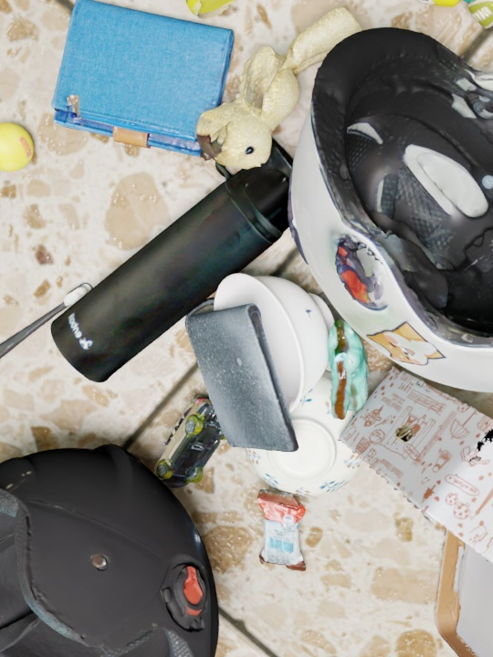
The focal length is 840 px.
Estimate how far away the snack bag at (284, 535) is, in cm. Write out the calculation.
Edges: (281, 493), (282, 565)
Real size parallel to the image plane: about 6.3 cm
Apparent size = sqrt((282 - 281)^2 + (565 - 493)^2) = 72 px
Distance = focal length * real size / apparent size = 840 * 6.3 / 72 = 73.5 cm
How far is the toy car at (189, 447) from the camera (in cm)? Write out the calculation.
Edges: (211, 402), (165, 483)
Real size parallel to the image plane: about 8.2 cm
Apparent size = sqrt((211 - 165)^2 + (483 - 402)^2) = 93 px
Distance = focal length * real size / apparent size = 840 * 8.2 / 93 = 74.1 cm
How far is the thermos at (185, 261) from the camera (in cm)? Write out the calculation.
Edges: (63, 357), (290, 172)
Real size parallel to the image plane: about 24.3 cm
Apparent size = sqrt((290 - 63)^2 + (357 - 172)^2) = 293 px
Distance = focal length * real size / apparent size = 840 * 24.3 / 293 = 69.7 cm
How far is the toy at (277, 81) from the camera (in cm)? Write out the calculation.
Edges: (347, 9), (216, 163)
Real size parallel to the image plane: about 15.5 cm
Apparent size = sqrt((347 - 216)^2 + (163 - 9)^2) = 202 px
Distance = focal length * real size / apparent size = 840 * 15.5 / 202 = 64.5 cm
